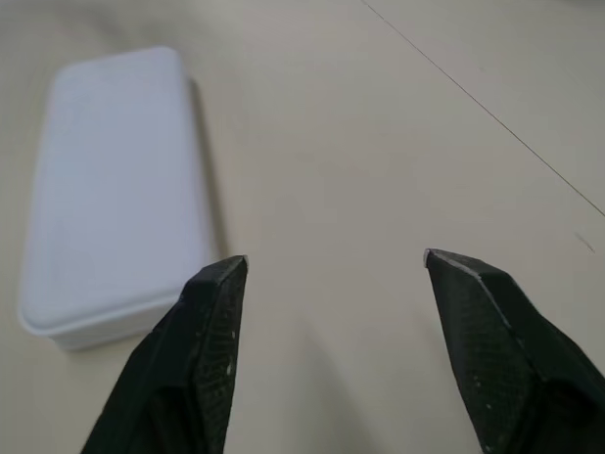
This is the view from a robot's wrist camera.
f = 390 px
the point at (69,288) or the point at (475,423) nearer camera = the point at (475,423)
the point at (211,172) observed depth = 25.3 centimeters
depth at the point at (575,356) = 6.0 centimeters
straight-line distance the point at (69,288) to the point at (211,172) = 11.3 centimeters
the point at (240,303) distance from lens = 9.2 centimeters
